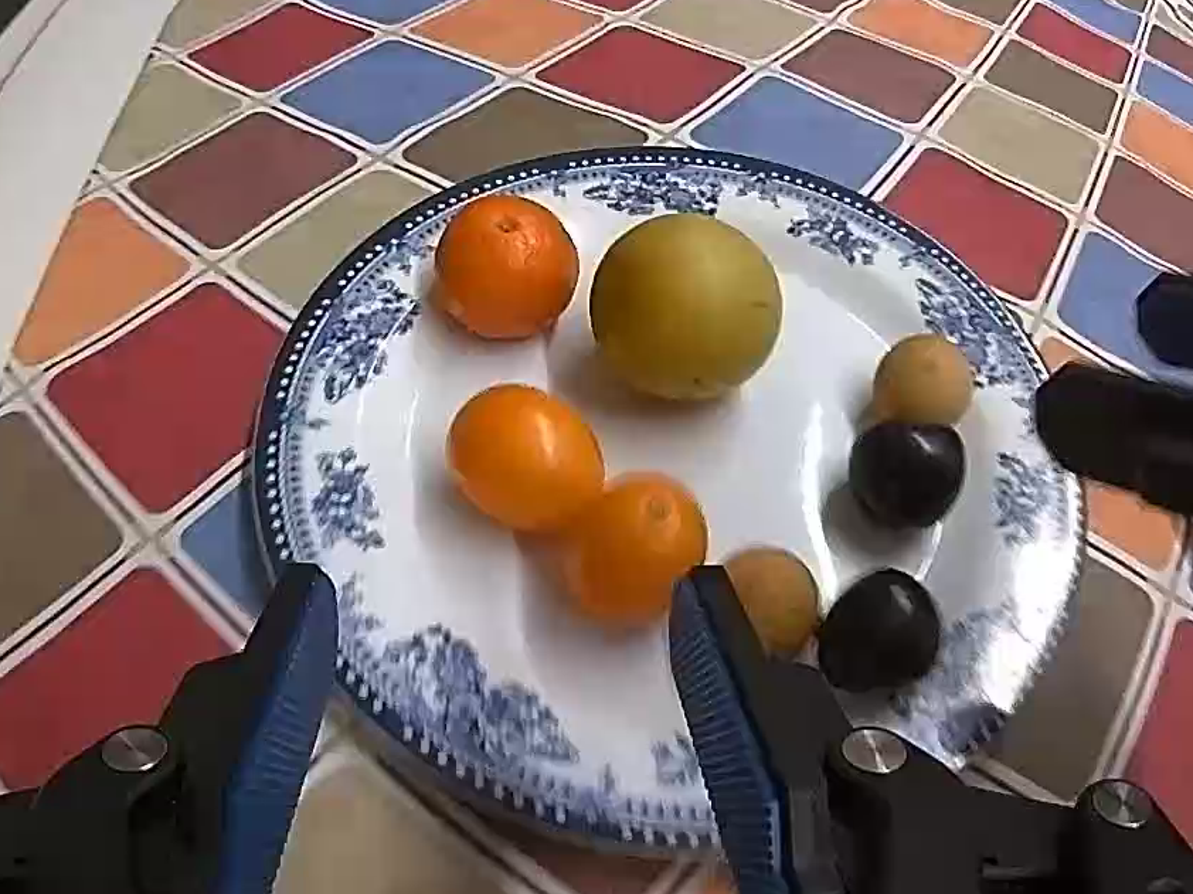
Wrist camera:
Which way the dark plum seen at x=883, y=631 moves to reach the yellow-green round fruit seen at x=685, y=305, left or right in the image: left.
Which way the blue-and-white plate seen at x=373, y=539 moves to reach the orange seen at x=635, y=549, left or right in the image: right.
